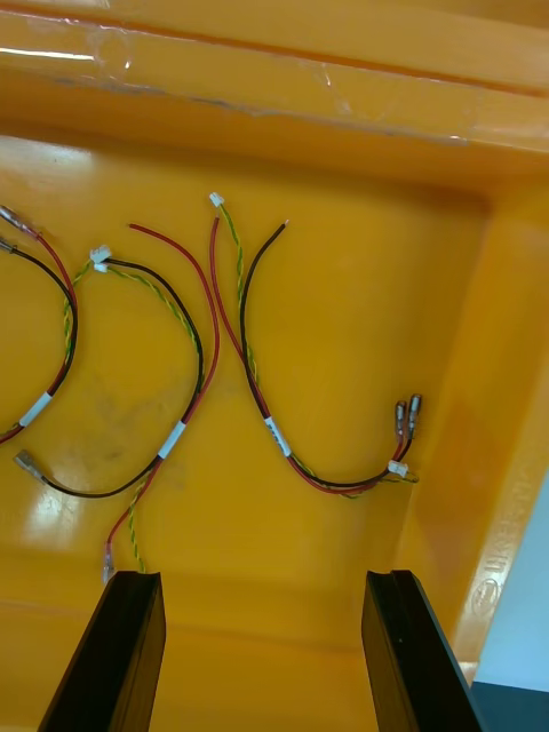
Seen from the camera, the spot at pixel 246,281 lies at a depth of 8.3in.
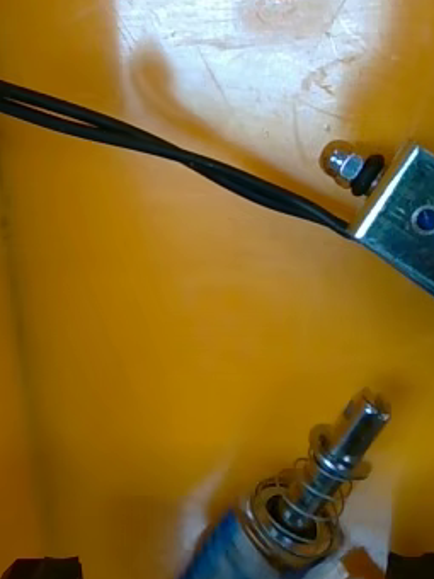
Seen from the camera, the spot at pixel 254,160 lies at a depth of 3.8in.
